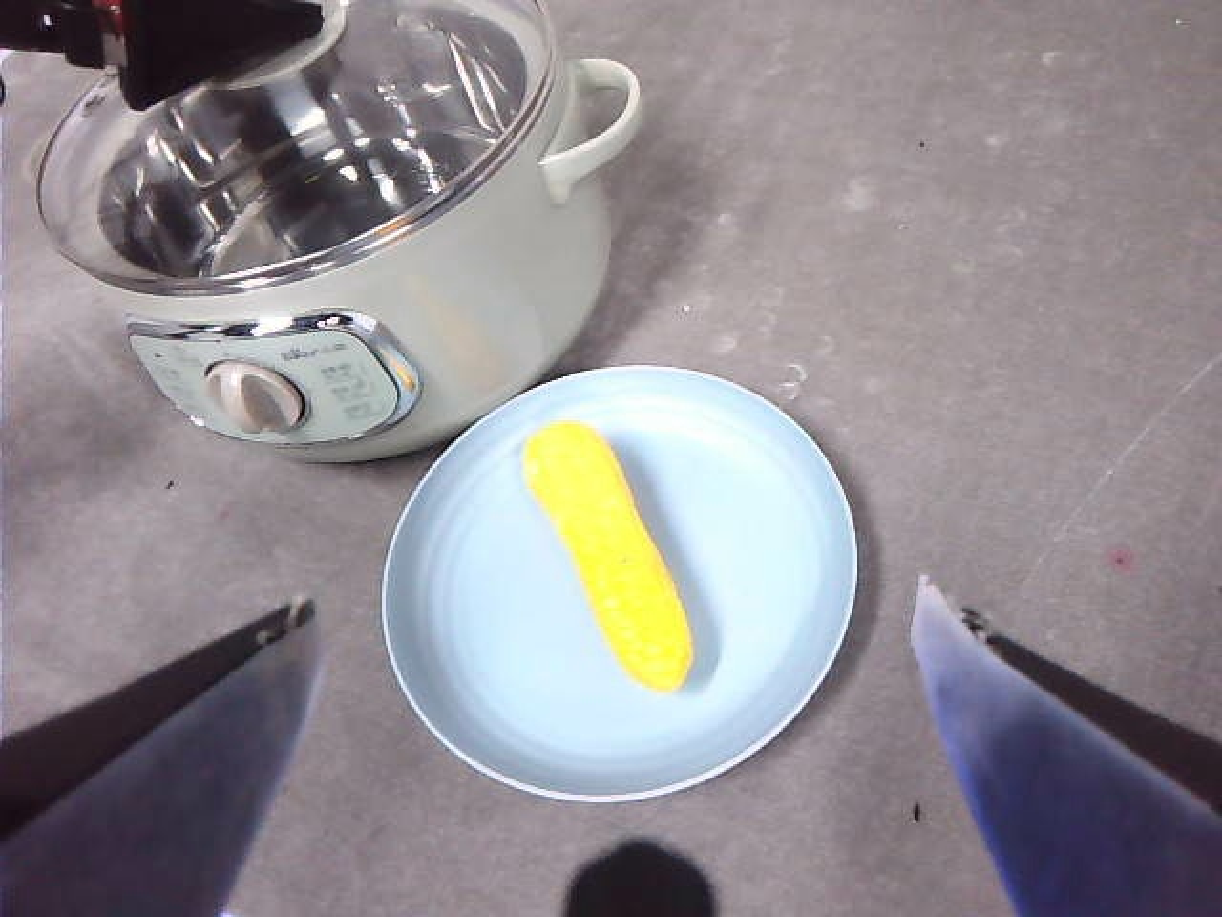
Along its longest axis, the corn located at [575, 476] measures 12.6 cm.
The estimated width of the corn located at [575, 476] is 3.2 cm.
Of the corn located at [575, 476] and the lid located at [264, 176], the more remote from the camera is the lid.
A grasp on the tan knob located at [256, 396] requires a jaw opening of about 3.9 cm.
